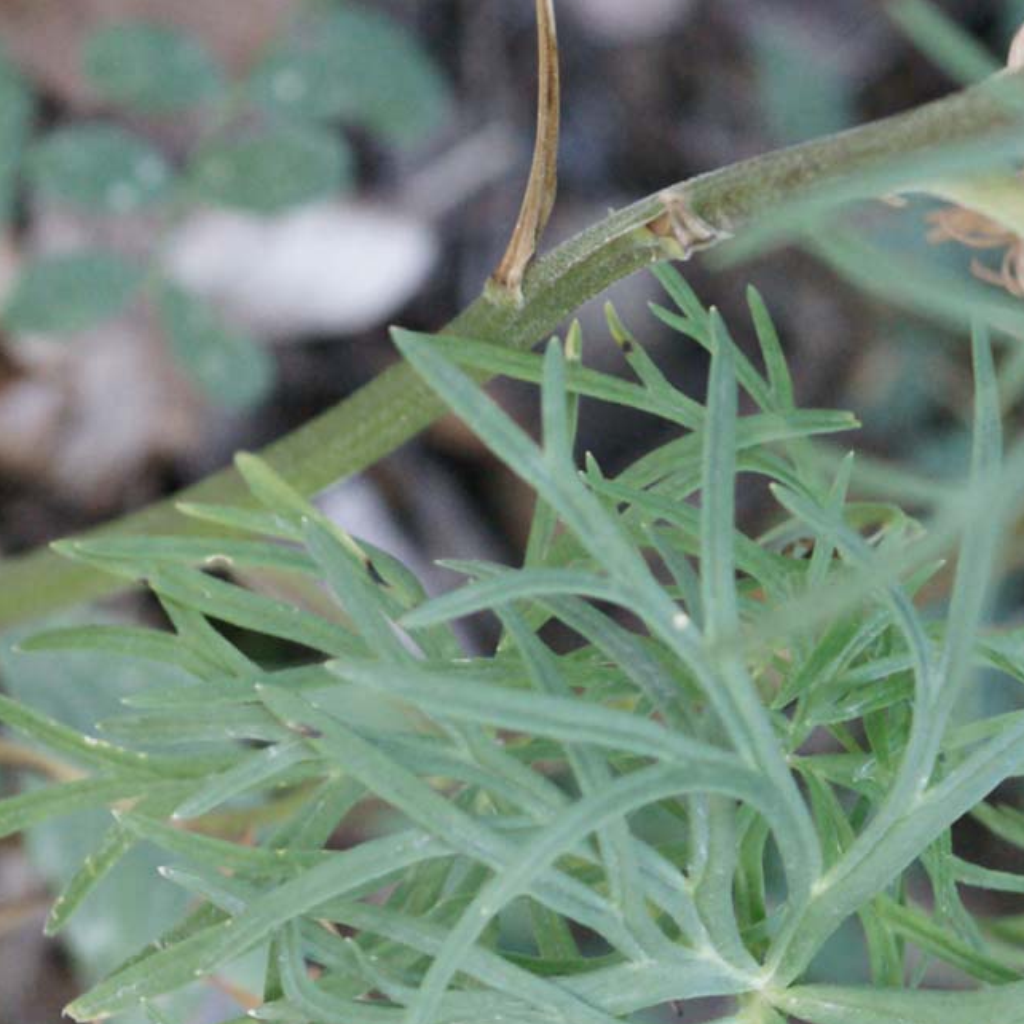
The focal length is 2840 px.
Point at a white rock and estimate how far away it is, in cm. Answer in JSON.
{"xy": [303, 265], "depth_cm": 22.7}
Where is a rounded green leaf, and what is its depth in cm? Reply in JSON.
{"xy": [353, 75], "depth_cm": 21.0}
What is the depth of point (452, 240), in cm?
23.3
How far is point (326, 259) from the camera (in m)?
0.23
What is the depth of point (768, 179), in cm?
12.9
